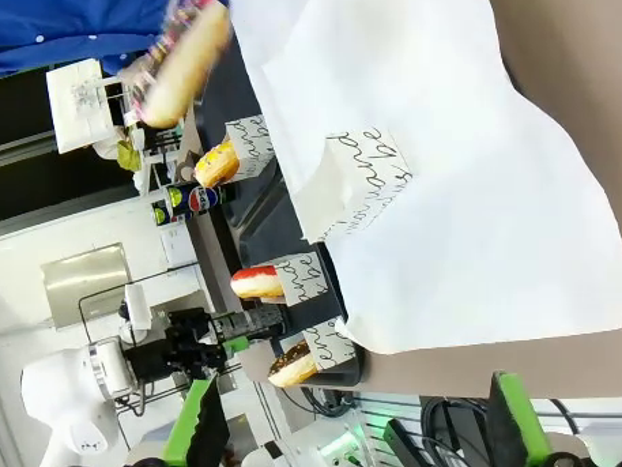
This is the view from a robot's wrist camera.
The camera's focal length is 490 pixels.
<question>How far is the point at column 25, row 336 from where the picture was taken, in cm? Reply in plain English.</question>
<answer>The z-distance from the camera to the point at column 25, row 336 is 300.2 cm.</answer>
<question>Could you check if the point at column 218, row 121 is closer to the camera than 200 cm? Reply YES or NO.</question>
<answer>YES</answer>
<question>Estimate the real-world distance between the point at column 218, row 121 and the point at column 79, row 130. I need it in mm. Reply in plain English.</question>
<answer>The distance separating the point at column 218, row 121 and the point at column 79, row 130 is roughly 2023 mm.</answer>
